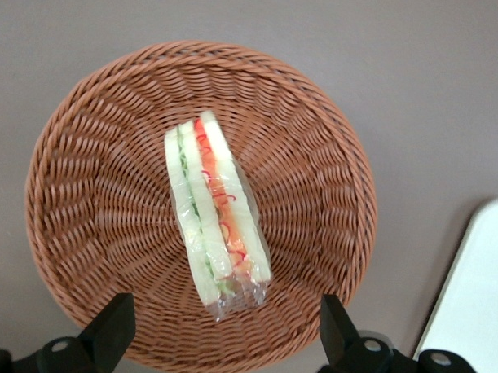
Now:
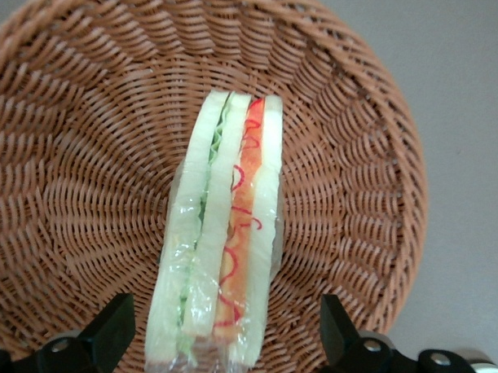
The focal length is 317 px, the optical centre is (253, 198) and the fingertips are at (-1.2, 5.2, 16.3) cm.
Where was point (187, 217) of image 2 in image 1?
[188, 217]
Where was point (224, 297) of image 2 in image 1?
[230, 249]
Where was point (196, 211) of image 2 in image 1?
[192, 211]
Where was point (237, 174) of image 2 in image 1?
[205, 175]
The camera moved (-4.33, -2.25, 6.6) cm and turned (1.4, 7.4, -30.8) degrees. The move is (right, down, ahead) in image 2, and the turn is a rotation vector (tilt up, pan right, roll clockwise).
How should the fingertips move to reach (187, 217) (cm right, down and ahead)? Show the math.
Match in image 1: (188, 217)
Lens distortion: small
Corrected for the turn = (188, 217) rotated by (-1.4, -7.4, 30.8) degrees = (143, 177)
Shift in x = 143 − 187 = -44 px
Pixels from centre = 143 − 253 = -110 px
Depth = (focal length × move right − pixels from centre × move ahead) / shift = (317 × (-4.33) − (-110) × 6.6) / (-44) = (-1372.61 − (-726)) / (-44) = -646.61 / (-44) = 14.7 cm
Right of the camera = (x − centre x) × depth / focal length = (187 − 253) × 14.7 / 317 = -3.1 cm
Down from the camera = (y − centre y) × depth / focal length = (217 − 198) × 14.7 / 317 = 0.9 cm
Offset = (right, down, depth) − fingertips = (-3.1, 0.9, 14.7) − (-1.2, 5.2, 16.3) = (-1.9, -4.3, -1.6) cm
Would the fingertips close on that exact spot? no
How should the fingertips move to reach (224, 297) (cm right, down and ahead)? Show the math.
Match in image 1: (230, 249)
Lens distortion: small
Corrected for the turn = (230, 249) rotated by (-1.4, -7.4, 30.8) degrees = (164, 227)
Shift in y = 227 − 297 = -70 px
Pixels from centre = 227 − 198 = 29 px
Depth = (focal length × move down − pixels from centre × move ahead) / shift = (317 × (-2.25) − 29 × 6.6) / (-70) = (-713.25 − 191.4) / (-70) = -904.65 / (-70) = 12.9 cm
Right of the camera = (x − centre x) × depth / focal length = (224 − 253) × 12.9 / 317 = -1.2 cm
Down from the camera = (y − centre y) × depth / focal length = (297 − 198) × 12.9 / 317 = 4.0 cm
Offset = (right, down, depth) − fingertips = (-1.2, 4.0, 12.9) − (-1.2, 5.2, 16.3) = (0.0, -1.2, -3.4) cm
Would the fingertips close on that exact spot? maybe
